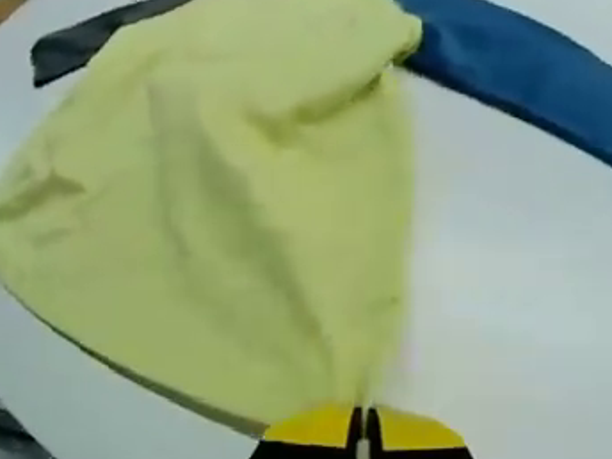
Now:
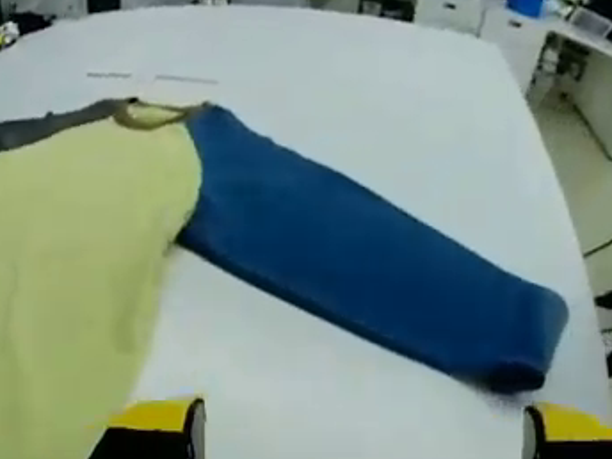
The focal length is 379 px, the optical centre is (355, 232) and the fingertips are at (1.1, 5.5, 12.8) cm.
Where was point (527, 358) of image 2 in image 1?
out of view
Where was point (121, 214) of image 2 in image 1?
[320, 49]
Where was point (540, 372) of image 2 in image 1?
out of view
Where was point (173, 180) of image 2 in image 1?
[372, 18]
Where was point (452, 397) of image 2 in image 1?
out of view
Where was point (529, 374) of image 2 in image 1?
out of view
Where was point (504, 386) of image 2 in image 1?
out of view
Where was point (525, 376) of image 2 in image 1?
out of view
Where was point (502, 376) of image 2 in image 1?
out of view
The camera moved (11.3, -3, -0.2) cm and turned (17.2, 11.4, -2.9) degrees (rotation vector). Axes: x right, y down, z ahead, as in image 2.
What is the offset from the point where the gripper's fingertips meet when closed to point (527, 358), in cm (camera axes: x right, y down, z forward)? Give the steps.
In image 1: out of view, so can't triangulate
Depth ~ 19.0 cm
Right of the camera ~ 9.7 cm
Down from the camera ~ 7.1 cm
From the fingertips = (right, down, depth) - fingertips = (9.7, 7.1, 19.0) - (1.1, 5.5, 12.8) = (8.6, 1.6, 6.2) cm
Between the fingers? no
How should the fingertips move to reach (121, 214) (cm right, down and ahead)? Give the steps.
In image 1: (320, 49)
Lens distortion: too large to triangulate
Depth ~ 25.7 cm
Right of the camera ~ -18.5 cm
Down from the camera ~ -1.5 cm
From the fingertips = (right, down, depth) - fingertips = (-18.5, -1.5, 25.7) - (1.1, 5.5, 12.8) = (-19.6, -7.0, 12.9) cm
Between the fingers? no
